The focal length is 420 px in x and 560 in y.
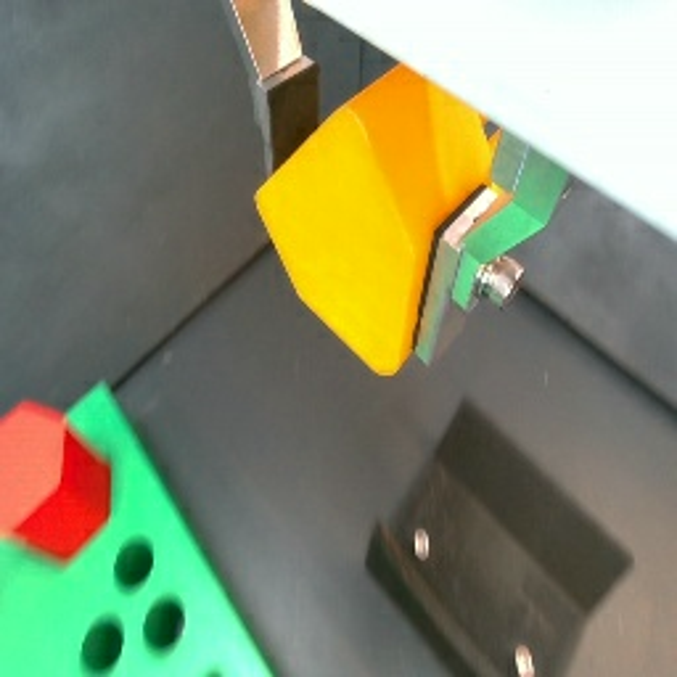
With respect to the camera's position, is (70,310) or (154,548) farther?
(70,310)

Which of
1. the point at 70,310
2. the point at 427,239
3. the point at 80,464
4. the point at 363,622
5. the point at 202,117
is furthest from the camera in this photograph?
the point at 202,117

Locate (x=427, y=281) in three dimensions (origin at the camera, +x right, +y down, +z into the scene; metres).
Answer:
(0.028, -0.013, 0.122)

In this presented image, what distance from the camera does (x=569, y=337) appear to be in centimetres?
34.9

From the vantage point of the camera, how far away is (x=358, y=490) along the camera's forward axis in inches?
11.72

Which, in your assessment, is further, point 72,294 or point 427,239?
point 72,294

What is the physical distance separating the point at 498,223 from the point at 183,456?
27.0 centimetres

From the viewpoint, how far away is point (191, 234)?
348 millimetres

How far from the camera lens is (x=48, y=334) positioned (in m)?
0.299

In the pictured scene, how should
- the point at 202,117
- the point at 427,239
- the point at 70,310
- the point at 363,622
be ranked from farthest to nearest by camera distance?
the point at 202,117, the point at 70,310, the point at 363,622, the point at 427,239

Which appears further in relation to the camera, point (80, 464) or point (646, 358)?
point (646, 358)

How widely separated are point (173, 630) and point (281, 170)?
0.221m

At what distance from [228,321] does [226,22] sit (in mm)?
191

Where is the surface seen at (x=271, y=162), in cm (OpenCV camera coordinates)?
(-2.3, -5.1, 15.8)

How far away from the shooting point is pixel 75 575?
0.228 m

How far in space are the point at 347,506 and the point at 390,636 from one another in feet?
0.219

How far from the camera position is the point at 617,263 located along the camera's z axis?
0.325 metres

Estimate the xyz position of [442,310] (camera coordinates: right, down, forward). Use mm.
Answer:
(33, -7, 121)

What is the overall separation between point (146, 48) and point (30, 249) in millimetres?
144

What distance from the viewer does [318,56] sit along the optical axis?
397mm

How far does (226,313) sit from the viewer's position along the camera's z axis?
0.361 m

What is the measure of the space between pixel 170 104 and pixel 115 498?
23.0 centimetres

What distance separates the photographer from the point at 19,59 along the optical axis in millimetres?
280
